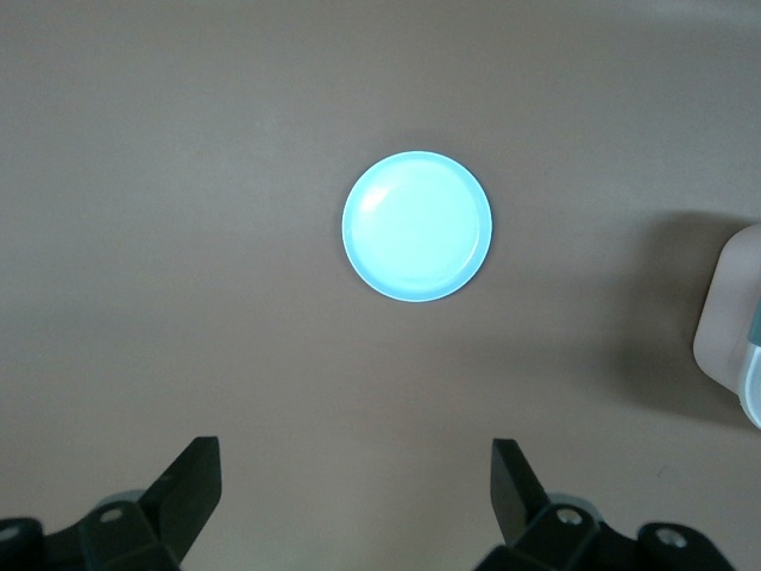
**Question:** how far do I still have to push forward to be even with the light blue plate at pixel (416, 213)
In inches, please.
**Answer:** Projected onto the approach axis, the distance from the fingertips to the light blue plate at pixel (416, 213) comes to 16.9 inches.

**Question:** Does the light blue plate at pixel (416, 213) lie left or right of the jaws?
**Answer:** From the hand's current position, the light blue plate at pixel (416, 213) is to the right.

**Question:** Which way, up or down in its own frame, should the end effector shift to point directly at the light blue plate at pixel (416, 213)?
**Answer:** For pointing at the light blue plate at pixel (416, 213), the required vertical shift in gripper coordinates is up.

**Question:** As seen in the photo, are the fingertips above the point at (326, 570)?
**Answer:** Yes.

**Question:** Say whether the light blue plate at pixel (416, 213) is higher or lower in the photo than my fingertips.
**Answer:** The light blue plate at pixel (416, 213) is higher in the photo.

